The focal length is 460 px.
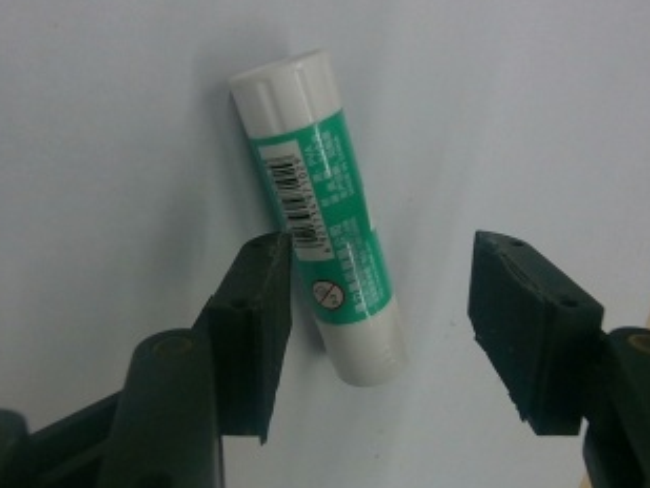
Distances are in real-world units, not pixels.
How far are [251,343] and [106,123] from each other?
70 millimetres

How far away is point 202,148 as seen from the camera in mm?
120

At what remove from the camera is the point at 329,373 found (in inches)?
6.32

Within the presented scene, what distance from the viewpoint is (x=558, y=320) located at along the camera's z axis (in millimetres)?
69

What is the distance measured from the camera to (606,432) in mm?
63

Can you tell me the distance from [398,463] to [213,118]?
157 millimetres

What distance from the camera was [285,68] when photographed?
3.97 inches

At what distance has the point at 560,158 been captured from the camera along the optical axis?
0.189 meters

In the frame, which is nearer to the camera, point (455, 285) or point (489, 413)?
point (455, 285)

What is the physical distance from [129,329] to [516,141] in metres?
0.149

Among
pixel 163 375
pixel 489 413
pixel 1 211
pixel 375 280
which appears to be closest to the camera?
pixel 163 375

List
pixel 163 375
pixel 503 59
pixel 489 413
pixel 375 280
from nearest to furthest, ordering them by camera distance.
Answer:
pixel 163 375, pixel 375 280, pixel 503 59, pixel 489 413

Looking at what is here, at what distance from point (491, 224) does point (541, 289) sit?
111mm

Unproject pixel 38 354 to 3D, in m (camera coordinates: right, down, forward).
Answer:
(-0.071, 0.027, 0.115)

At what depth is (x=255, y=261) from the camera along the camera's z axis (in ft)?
0.275

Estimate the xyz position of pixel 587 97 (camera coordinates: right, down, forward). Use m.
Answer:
(0.110, -0.061, 0.187)

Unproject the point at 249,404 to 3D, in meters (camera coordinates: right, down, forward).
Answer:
(-0.012, 0.026, 0.074)

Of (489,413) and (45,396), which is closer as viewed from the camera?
(45,396)

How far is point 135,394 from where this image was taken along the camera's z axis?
0.196 ft

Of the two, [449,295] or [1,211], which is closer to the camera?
[1,211]

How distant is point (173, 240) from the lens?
0.123 metres

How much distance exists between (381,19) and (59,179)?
9.7 cm

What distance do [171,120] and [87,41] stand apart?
0.024m
